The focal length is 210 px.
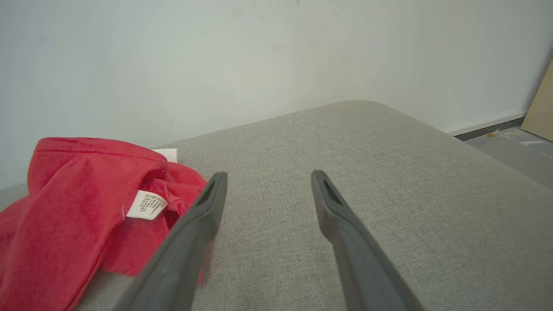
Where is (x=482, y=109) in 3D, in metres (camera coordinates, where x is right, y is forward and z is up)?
(0.721, 0.710, 0.221)

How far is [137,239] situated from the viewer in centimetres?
18.8

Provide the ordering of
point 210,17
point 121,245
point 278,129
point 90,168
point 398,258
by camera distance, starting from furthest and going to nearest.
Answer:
point 210,17, point 278,129, point 90,168, point 121,245, point 398,258

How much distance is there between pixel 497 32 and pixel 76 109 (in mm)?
1164

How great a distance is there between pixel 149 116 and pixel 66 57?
201 millimetres

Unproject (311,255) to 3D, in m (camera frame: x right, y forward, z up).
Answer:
(0.029, 0.175, -0.069)

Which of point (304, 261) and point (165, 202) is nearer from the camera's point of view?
point (304, 261)

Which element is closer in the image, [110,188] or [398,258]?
[398,258]

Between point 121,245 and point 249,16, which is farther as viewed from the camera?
point 249,16

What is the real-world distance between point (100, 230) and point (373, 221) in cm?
23.9

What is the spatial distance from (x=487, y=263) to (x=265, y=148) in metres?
0.260

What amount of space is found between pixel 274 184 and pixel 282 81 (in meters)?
0.398

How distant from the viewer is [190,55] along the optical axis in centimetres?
48.6

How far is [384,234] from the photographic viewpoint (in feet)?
0.588

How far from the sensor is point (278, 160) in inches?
11.19

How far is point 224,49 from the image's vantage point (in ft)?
1.616

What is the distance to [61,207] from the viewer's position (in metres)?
0.183

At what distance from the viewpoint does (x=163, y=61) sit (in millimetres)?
483

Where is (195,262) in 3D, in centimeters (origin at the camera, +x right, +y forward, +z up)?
(-2.7, 7.1, -3.1)

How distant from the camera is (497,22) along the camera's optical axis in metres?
0.556

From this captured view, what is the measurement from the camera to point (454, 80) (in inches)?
24.83

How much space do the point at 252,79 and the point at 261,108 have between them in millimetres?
76

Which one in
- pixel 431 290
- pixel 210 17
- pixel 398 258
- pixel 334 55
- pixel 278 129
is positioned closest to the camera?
pixel 431 290
